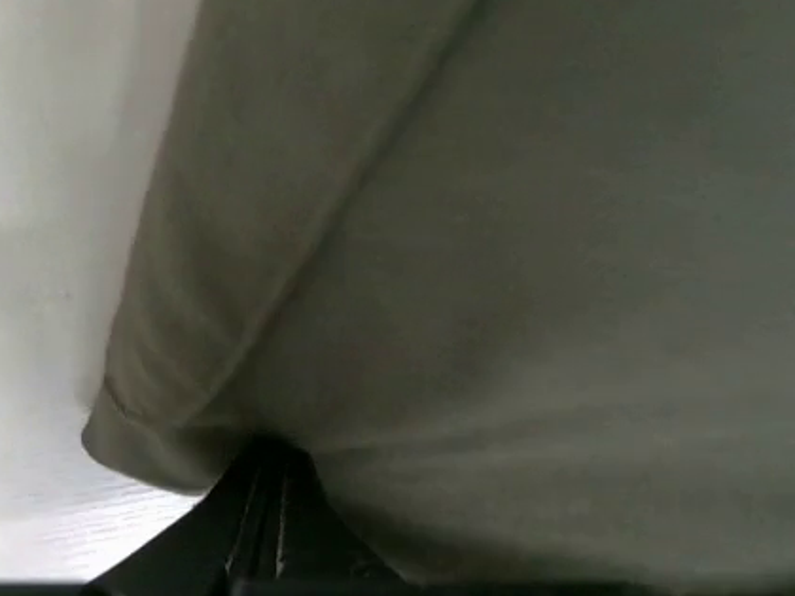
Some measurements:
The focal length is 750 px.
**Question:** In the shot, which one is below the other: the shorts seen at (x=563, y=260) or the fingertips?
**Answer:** The fingertips appear below the shorts seen at (x=563, y=260) in the shot.

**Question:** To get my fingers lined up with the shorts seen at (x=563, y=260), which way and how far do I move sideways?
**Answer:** I'd say 4.3 centimetres right.

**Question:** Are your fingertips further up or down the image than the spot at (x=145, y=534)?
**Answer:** In the image, the fingertips appear further up.

